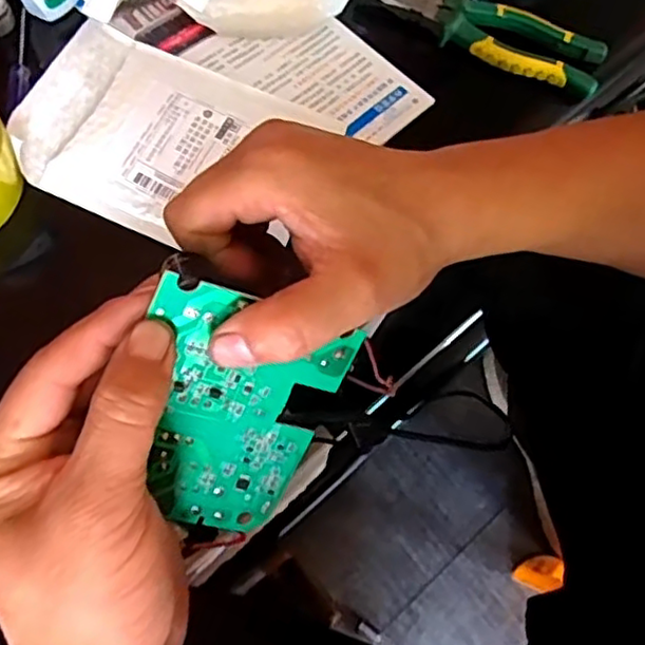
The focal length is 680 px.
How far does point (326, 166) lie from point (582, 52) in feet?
1.101

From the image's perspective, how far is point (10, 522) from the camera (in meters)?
0.230

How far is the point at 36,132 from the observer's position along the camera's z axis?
43.0 centimetres

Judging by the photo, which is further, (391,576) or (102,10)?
(391,576)

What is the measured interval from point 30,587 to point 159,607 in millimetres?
40

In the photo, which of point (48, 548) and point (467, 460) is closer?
point (48, 548)

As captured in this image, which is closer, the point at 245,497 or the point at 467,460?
the point at 245,497

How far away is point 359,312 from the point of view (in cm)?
24.5

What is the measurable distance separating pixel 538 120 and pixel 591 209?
10.54 inches

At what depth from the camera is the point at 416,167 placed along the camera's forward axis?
11.12 inches

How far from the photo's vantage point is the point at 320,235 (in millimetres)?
251

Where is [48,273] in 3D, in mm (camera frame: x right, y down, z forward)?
(-296, -55, 728)

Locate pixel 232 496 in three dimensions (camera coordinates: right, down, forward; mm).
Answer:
(-37, 68, 290)

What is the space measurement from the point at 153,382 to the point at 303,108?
0.268 meters

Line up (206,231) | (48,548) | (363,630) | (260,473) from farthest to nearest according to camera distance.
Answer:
1. (363,630)
2. (260,473)
3. (206,231)
4. (48,548)

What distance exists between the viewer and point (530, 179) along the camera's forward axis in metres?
0.284

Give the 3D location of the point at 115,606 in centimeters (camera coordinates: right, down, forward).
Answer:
(-6.3, 8.4, 22.2)

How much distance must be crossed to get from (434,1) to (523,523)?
1.812ft

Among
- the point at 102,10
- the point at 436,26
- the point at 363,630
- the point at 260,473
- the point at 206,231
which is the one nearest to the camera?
the point at 206,231

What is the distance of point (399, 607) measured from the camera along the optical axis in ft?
2.439

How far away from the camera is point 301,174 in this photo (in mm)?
250

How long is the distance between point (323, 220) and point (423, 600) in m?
0.599

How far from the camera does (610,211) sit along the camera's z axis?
0.975 feet
